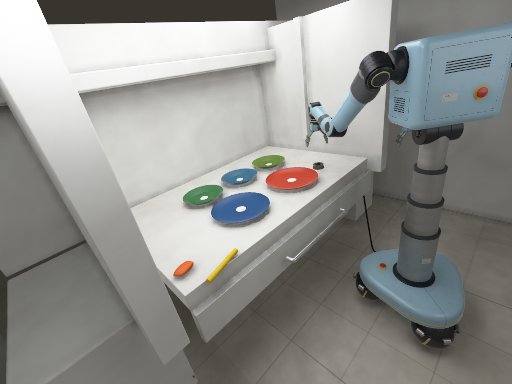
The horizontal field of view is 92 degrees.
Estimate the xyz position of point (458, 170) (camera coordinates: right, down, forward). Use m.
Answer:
(1.667, -0.177, 2.022)

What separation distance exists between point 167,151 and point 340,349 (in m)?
1.594

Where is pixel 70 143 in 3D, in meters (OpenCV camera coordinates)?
(-0.370, -0.097, 0.489)

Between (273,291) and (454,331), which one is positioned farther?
(273,291)

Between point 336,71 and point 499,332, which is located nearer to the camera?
point 499,332

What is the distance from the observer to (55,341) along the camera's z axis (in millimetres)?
872

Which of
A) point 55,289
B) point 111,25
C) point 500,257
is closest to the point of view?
point 55,289

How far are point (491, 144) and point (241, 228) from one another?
1987 millimetres

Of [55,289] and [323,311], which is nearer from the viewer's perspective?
[55,289]

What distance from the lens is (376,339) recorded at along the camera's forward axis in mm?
1314

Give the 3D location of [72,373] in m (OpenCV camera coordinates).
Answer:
(-0.595, 0.589, 0.796)

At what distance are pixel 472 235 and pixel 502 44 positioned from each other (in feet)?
5.279

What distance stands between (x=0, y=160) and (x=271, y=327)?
1645mm

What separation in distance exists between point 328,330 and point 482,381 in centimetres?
66.8

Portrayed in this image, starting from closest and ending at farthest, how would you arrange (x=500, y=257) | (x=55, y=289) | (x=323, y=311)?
(x=55, y=289), (x=323, y=311), (x=500, y=257)

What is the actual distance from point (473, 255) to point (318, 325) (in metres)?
1.222

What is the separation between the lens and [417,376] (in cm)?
114.0

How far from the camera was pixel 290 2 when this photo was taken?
2424 mm

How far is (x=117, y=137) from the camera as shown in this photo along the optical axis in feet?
4.843

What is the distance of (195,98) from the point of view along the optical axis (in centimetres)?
176.7

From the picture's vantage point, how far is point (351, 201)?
1.590m

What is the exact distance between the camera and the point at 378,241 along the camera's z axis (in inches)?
77.86

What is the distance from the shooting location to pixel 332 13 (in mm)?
1525
